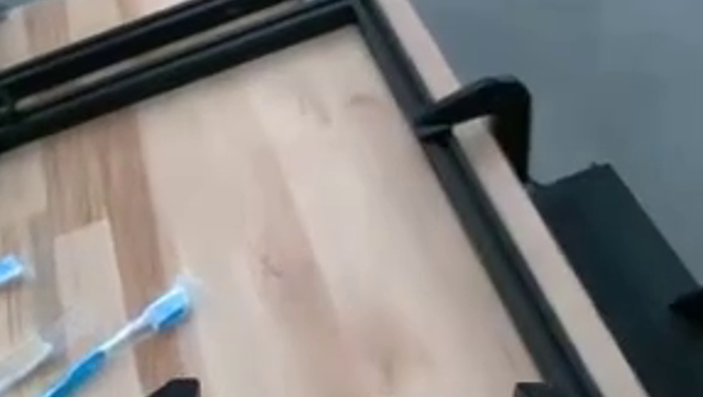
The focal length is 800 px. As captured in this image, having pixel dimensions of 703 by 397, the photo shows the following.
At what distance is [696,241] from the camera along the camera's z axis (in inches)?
58.34

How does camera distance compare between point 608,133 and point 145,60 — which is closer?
point 145,60

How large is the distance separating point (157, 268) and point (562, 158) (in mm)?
1241

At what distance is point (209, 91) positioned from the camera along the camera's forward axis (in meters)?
0.630

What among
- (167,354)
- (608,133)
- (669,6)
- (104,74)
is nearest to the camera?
(167,354)

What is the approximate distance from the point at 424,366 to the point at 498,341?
4.5 centimetres

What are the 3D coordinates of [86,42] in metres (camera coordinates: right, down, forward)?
(-0.221, -0.129, 0.659)

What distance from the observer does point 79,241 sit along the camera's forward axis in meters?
0.556

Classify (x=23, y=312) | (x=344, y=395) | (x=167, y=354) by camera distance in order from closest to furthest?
(x=344, y=395)
(x=167, y=354)
(x=23, y=312)

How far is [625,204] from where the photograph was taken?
0.940m

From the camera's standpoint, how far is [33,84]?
2.123 ft

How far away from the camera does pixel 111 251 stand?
548 millimetres

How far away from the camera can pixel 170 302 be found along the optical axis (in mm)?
504

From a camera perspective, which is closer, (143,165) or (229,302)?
(229,302)

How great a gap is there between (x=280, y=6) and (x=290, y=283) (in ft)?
0.855

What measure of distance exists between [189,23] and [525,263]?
1.148ft

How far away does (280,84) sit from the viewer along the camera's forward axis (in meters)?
0.622

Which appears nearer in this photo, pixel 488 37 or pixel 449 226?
pixel 449 226

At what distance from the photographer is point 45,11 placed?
0.726 meters

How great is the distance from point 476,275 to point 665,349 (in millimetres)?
418

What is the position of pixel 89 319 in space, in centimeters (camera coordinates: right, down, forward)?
(-17.6, 8.1, 51.4)

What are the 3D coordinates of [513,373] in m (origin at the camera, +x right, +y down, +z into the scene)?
(0.091, 0.100, 0.454)

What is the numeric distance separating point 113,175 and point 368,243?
0.680 ft
